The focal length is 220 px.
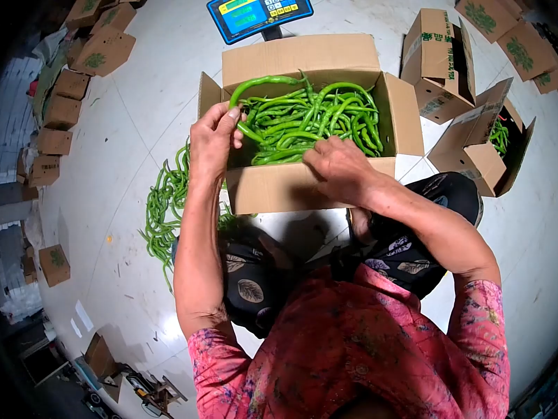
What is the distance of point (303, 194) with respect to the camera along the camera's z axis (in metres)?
0.416

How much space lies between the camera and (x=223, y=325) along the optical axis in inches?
12.03

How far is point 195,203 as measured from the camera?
0.910ft

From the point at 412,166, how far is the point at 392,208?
1.798 feet

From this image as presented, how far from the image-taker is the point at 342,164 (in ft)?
0.917

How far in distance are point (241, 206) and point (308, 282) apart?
22.2 centimetres

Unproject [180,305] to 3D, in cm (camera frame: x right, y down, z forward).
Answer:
(-16.0, 15.0, 29.1)

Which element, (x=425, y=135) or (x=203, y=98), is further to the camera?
(x=425, y=135)

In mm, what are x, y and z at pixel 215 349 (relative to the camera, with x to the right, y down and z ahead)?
(-94, 194, 244)

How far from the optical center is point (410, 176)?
645mm

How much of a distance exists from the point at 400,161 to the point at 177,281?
2.532 feet

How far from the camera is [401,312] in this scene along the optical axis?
11.12 inches

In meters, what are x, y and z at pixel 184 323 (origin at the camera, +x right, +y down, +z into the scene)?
(-0.157, 0.181, 0.288)

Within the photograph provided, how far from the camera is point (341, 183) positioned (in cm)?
28.4

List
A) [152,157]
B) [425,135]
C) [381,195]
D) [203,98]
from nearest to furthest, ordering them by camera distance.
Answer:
[381,195] < [203,98] < [425,135] < [152,157]

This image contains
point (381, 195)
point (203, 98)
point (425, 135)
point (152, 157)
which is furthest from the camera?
point (152, 157)

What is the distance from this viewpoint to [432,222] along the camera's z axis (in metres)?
0.227

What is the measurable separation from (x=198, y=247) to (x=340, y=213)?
0.533 meters

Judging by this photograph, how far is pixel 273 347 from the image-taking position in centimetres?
28.5

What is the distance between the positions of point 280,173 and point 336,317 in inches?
11.00

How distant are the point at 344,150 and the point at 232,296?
322 mm

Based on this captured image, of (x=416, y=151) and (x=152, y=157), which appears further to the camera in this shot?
(x=152, y=157)

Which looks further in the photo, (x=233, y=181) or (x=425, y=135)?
(x=425, y=135)
